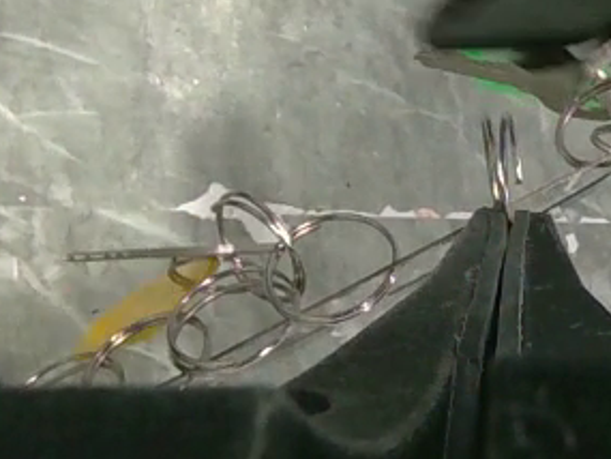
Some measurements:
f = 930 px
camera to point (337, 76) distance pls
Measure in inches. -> 11.4 inches
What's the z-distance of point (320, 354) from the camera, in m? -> 0.284 metres
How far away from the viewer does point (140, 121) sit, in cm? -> 25.9 centimetres
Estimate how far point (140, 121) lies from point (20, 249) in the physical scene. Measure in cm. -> 4.3 centimetres
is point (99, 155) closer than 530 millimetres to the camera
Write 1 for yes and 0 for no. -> 1
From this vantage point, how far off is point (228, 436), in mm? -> 35 millimetres
